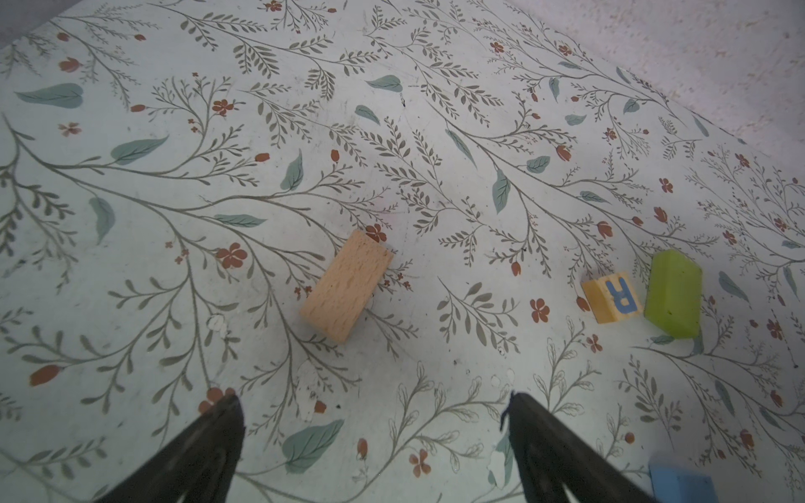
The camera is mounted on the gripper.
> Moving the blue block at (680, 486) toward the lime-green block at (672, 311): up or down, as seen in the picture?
Up
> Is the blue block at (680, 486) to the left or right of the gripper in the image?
Right
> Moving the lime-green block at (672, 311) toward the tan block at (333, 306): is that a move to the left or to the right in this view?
Left
